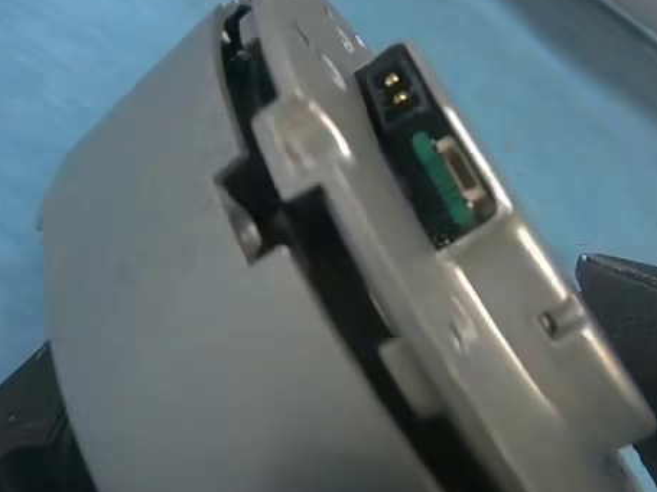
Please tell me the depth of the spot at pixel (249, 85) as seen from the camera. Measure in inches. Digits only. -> 2.6
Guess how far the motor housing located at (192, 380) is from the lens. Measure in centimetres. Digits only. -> 6.0
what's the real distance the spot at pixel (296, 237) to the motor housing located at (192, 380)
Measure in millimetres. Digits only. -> 18
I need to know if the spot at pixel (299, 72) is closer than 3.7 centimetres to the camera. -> no
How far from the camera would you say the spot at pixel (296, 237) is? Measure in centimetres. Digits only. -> 6.0
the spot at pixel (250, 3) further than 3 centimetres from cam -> yes
